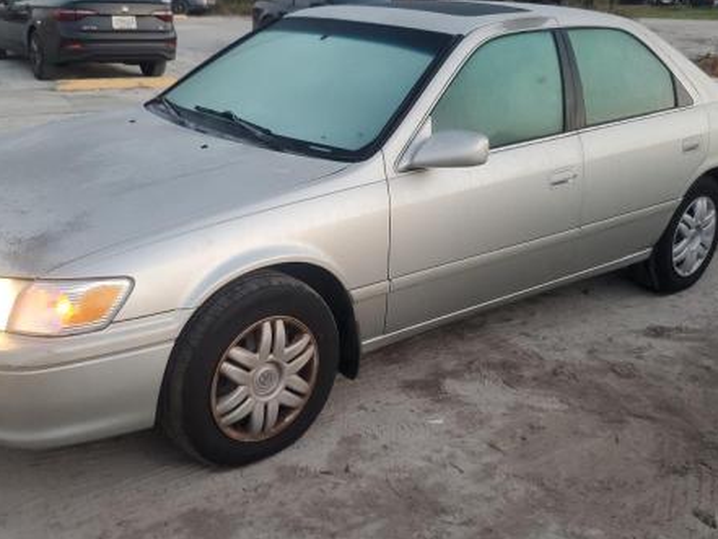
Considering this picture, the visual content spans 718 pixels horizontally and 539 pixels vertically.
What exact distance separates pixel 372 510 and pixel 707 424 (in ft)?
4.91

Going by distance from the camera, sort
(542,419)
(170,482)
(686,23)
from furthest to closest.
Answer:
(686,23) > (542,419) > (170,482)

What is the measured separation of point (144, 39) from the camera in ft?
36.5

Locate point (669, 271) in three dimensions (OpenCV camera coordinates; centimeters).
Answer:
(164, 1, 470)

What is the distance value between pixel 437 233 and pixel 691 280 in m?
2.17

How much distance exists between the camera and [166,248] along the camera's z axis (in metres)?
2.60

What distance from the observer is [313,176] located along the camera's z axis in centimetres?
304

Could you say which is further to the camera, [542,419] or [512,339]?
[512,339]

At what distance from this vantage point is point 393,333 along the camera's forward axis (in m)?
3.41

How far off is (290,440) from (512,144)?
1532mm

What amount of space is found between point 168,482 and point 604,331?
2338mm

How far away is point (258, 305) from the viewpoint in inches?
109

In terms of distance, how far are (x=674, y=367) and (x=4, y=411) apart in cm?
285

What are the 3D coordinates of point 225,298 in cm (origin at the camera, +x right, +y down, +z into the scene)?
(-42, 9, 272)

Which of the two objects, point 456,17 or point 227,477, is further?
point 456,17

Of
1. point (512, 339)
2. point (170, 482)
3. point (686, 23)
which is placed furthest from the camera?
point (686, 23)

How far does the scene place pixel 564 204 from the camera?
3.84m

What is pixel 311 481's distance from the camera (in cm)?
295

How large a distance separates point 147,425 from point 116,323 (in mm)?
401

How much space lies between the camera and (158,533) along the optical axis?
104 inches

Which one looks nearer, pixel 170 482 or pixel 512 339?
pixel 170 482

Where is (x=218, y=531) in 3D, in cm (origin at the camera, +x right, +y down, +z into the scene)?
(-43, 80, 267)

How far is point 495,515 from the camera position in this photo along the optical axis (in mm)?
2837
